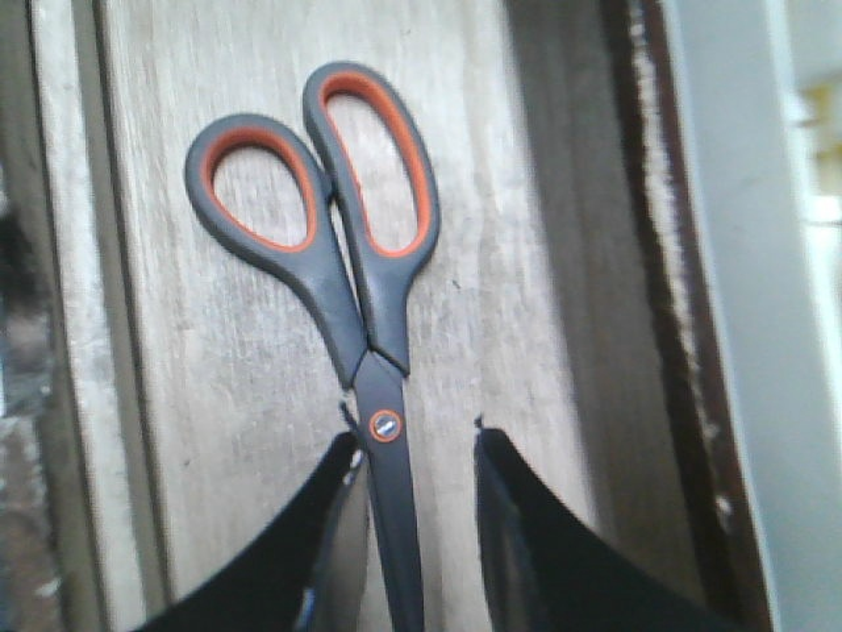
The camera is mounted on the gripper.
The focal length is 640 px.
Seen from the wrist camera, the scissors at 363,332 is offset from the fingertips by 20 millimeters to the left.
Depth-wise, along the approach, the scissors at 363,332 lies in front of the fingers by 97 millimeters.
